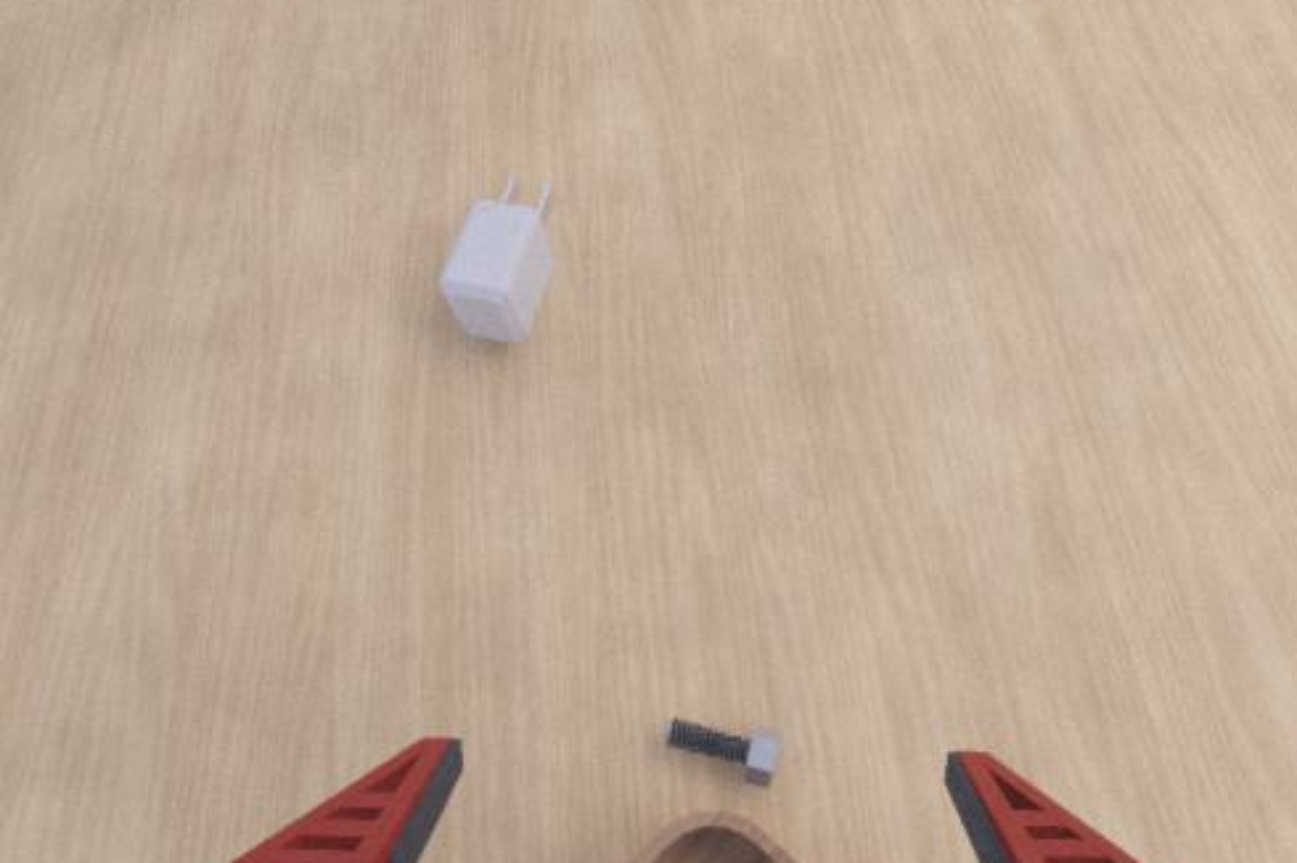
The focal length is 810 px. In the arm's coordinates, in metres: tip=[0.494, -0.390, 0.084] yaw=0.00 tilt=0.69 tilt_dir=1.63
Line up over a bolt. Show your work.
Bolt: pixel (731, 747)
Where the gripper would land if lowered vertically: (722, 794)
Error right in the image ≈ 0.002 m
Error up in the image ≈ 0.011 m
Image right, in the arm's axes = (cos(yaw), sin(yaw)) = (cos(0.00), sin(0.00)) = (1.000, 0.000)
Image up, in the arm's axes = (-sin(yaw), cos(yaw)) = (0.000, 1.000)
Move = error right · image right + error up · image up = 0.002 · (1.000, 0.000) + 0.011 · (0.000, 1.000) = (0.002, 0.011) m
Goal = tip + move = (0.494, -0.390) + (0.002, 0.011) = (0.496, -0.379) m
Distance to move = √(0.002² + 0.011²) = 0.011 m
Lined up before the move (within 0.02 m)? 0.011 < 0.02, so yes
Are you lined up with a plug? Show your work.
Plug: pixel (498, 266)
Where the gripper would land if lowered vertically: (722, 794)
Error right in the image ≈ -0.068 m
Error up in the image ≈ 0.145 m
Image right, in the arm's axes = (cos(yaw), sin(yaw)) = (cos(0.00), sin(0.00)) = (1.000, 0.000)
Image up, in the arm's axes = (-sin(yaw), cos(yaw)) = (0.000, 1.000)
Move = error right · image right + error up · image up = -0.068 · (1.000, 0.000) + 0.145 · (0.000, 1.000) = (-0.068, 0.145) m
Goal = tip + move = (0.494, -0.390) + (-0.068, 0.145) = (0.426, -0.245) m
Distance to move = √((-0.068)² + 0.145²) = 0.160 m
Lined up (within 0.02 m)? 0.160 ≥ 0.02, so no
